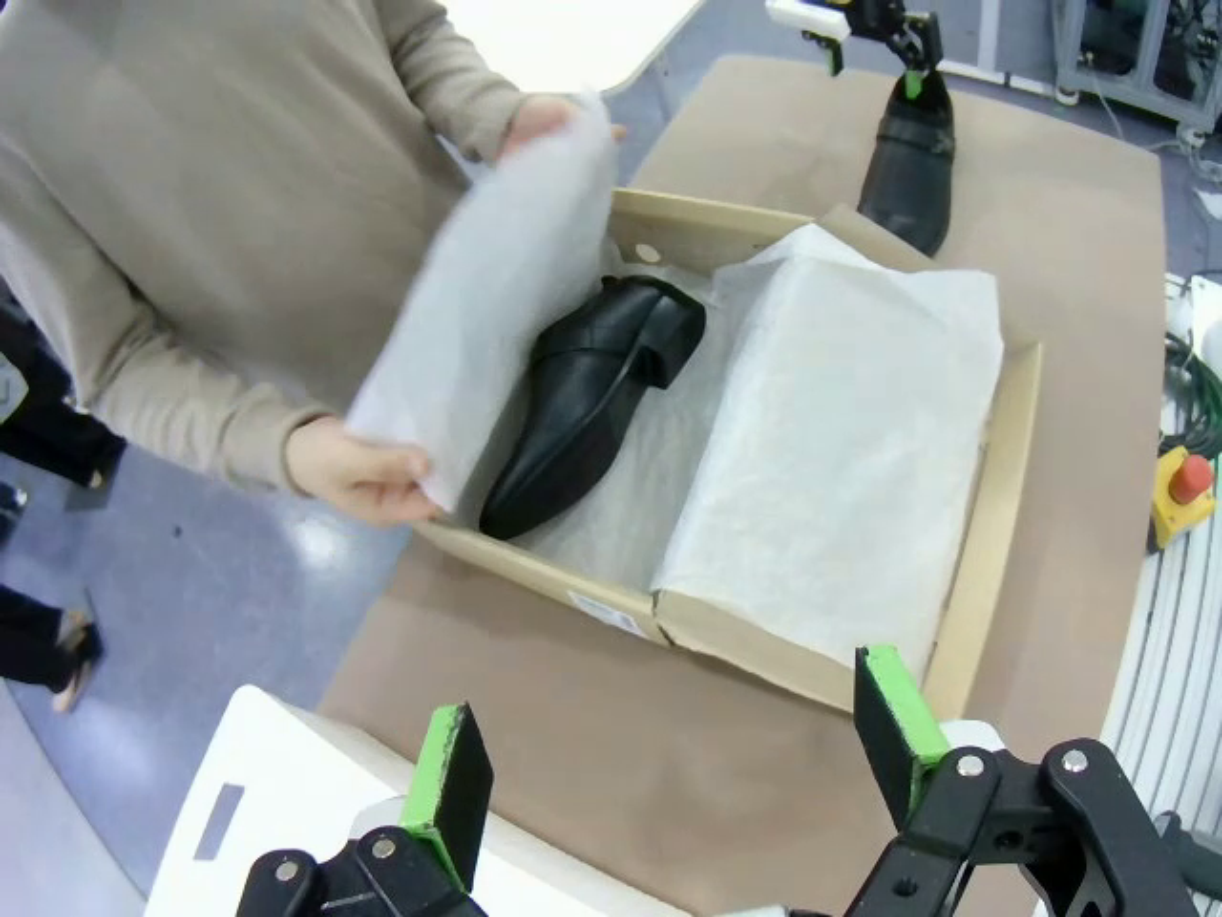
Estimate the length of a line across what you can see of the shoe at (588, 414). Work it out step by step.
True size ≈ 9.1 cm
Edges: (529, 372), (621, 439)
Apparent size = √((621 - 529)² + (439 - 372)²) = 114 px
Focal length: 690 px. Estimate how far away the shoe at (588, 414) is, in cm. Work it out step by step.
Distance from the camera = focal length · true size / apparent size = 690 · 9.1 / 114 = 55.1 cm
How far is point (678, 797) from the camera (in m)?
0.465
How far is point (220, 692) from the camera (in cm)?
171.4
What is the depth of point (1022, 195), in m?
0.608
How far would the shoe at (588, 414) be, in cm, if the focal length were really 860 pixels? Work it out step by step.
Distance from the camera = focal length · true size / apparent size = 860 · 9.1 / 114 = 68.6 cm
